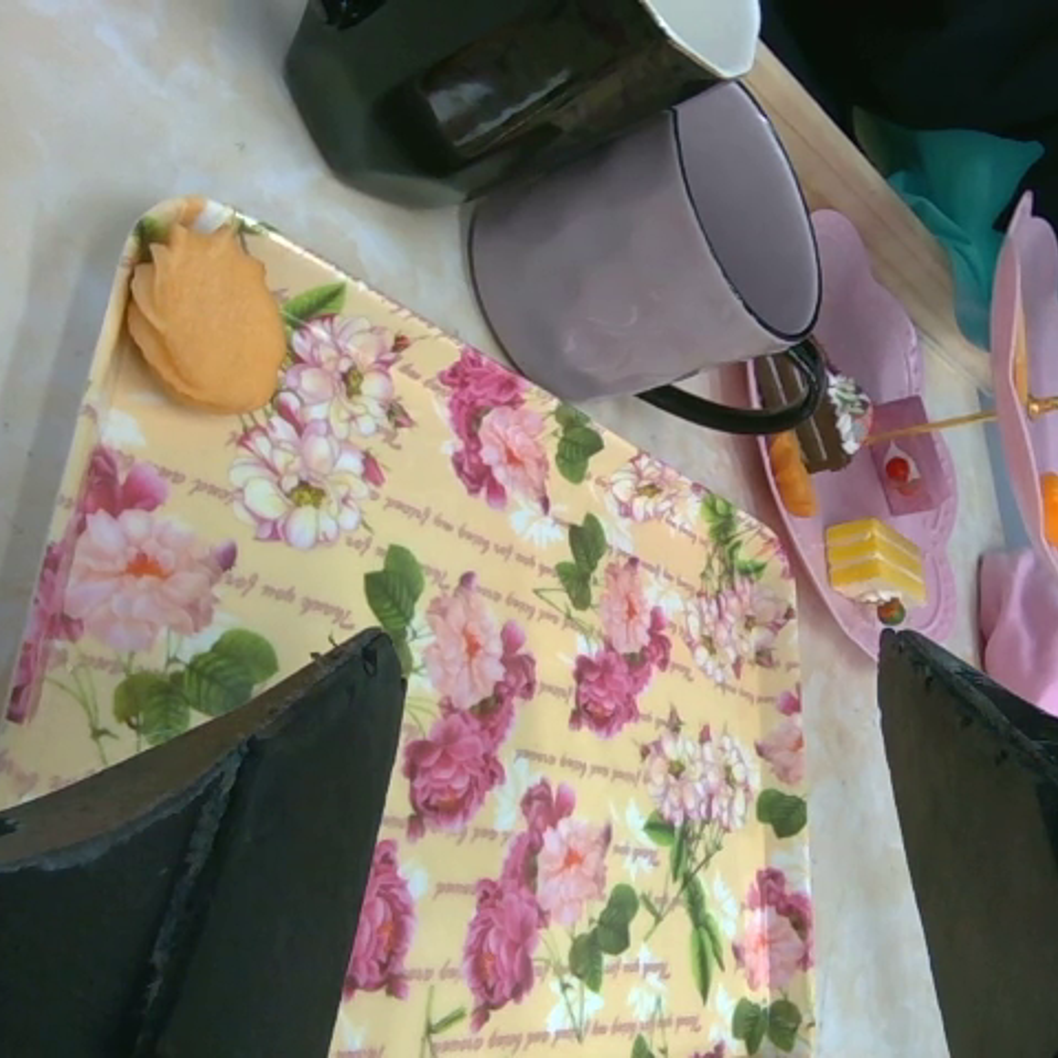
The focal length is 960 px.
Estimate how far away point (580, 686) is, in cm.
30.5
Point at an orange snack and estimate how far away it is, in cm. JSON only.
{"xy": [805, 494], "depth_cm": 44.3}
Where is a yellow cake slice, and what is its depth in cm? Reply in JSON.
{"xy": [871, 556], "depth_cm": 46.7}
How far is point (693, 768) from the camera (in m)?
0.348
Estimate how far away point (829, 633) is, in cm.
47.9
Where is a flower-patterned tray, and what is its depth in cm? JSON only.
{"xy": [417, 505], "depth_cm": 26.5}
